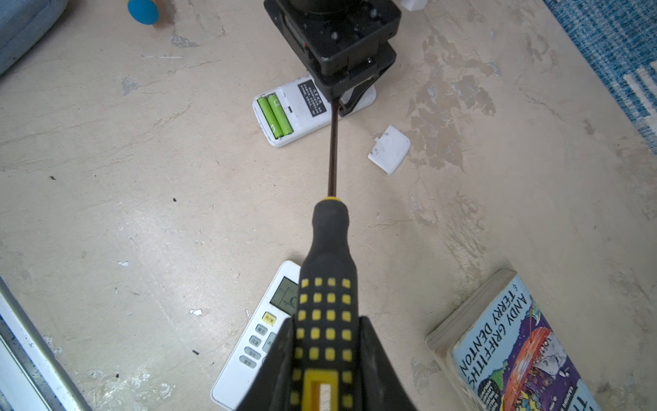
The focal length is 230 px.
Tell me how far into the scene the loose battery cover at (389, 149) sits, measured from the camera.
about 10.5 inches

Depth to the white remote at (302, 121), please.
about 9.6 inches

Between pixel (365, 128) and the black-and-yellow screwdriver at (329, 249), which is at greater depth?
pixel (365, 128)

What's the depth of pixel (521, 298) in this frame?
about 9.9 inches

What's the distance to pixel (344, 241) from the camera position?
about 3.7 inches

